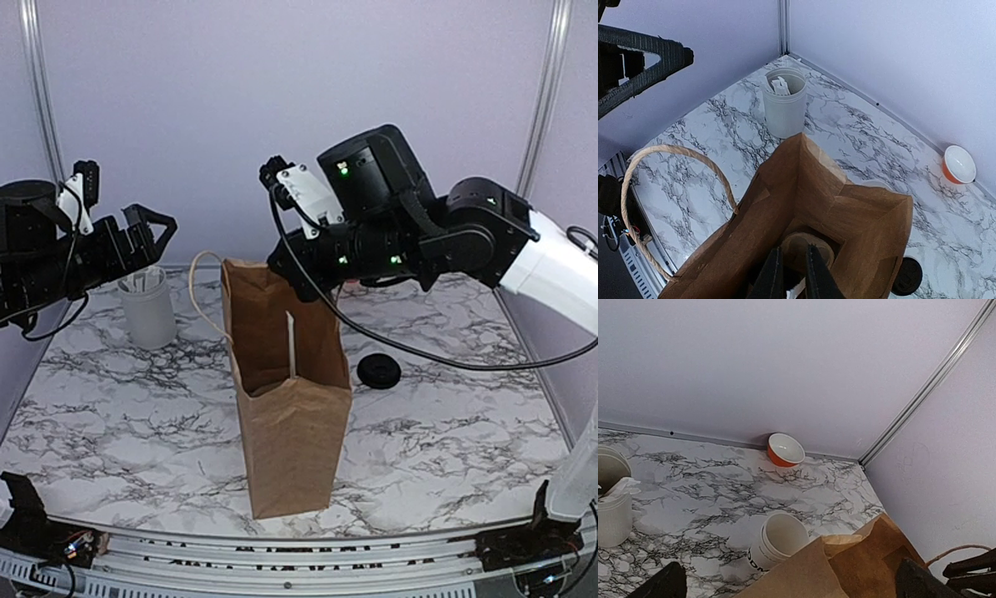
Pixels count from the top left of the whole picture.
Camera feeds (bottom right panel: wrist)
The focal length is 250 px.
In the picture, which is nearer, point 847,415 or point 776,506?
point 776,506

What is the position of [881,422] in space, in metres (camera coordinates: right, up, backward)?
(0.323, 0.096, -0.909)

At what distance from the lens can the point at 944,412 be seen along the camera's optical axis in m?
0.78

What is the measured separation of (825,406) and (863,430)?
229 mm

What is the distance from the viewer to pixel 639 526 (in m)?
0.40

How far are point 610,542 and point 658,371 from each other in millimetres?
377

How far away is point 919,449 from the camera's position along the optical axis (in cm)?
85.2

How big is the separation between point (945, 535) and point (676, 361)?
0.94 metres

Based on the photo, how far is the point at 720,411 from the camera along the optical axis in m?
0.64

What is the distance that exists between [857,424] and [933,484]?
34.9cm

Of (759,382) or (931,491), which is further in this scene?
(931,491)

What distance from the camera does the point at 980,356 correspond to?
0.66 m

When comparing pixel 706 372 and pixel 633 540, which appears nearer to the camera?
pixel 633 540

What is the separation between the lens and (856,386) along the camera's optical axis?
0.73 metres

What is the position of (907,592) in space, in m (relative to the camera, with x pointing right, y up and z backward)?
(0.044, -0.056, -0.081)

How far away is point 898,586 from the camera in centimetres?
9.0

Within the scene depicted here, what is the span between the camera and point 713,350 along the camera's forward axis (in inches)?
20.03

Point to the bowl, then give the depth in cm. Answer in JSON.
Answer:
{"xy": [785, 449], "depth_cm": 76.5}
